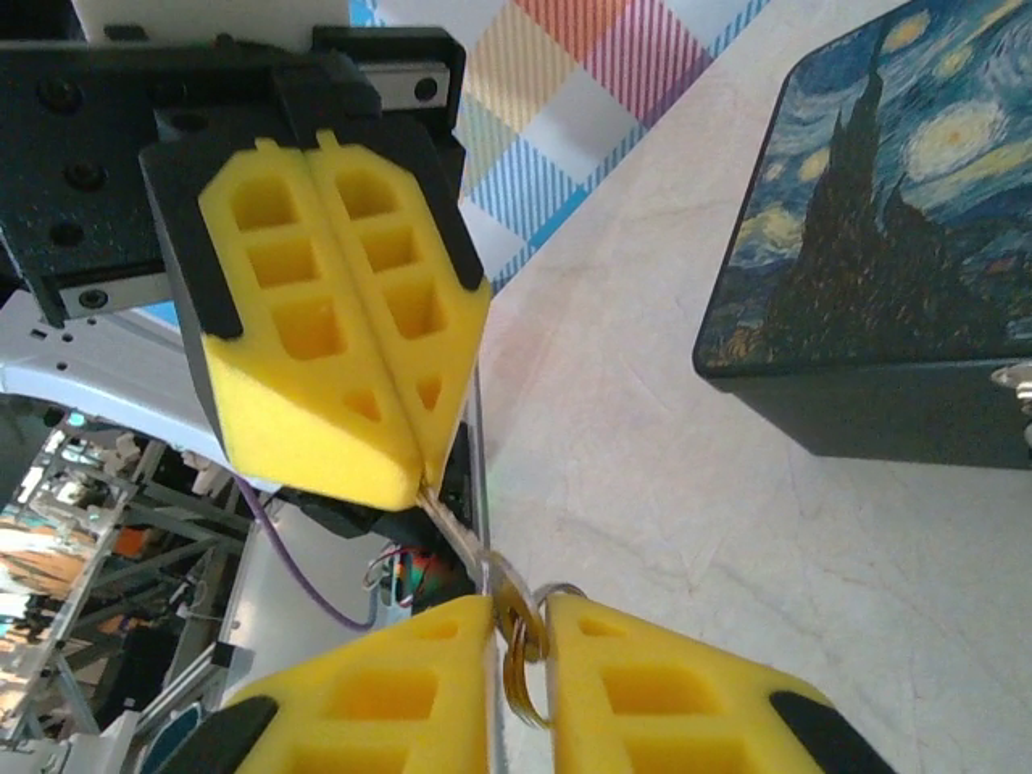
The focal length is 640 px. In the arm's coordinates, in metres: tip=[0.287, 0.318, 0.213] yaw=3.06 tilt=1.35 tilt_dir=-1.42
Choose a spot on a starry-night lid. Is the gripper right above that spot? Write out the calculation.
Starry-night lid: pixel (879, 249)
Where the gripper would land: (518, 628)
Error right in the picture ≈ 0.065 m
Error up in the picture ≈ 0.150 m
Picture right, in the arm's axes = (cos(yaw), sin(yaw)) = (cos(3.06), sin(3.06)) = (-0.997, 0.082)
Picture up, in the arm's axes = (-sin(yaw), cos(yaw)) = (-0.082, -0.997)
Move = error right × picture right + error up × picture up = 0.065 × (-0.997, 0.082) + 0.150 × (-0.082, -0.997) = (-0.077, -0.144) m
Target = tip + move = (0.287, 0.318) + (-0.077, -0.144) = (0.210, 0.174) m
Length of the move = √((-0.077)² + (-0.144)²) = 0.163 m
Lined up (within 0.02 m)? 0.163 ≥ 0.02, so no
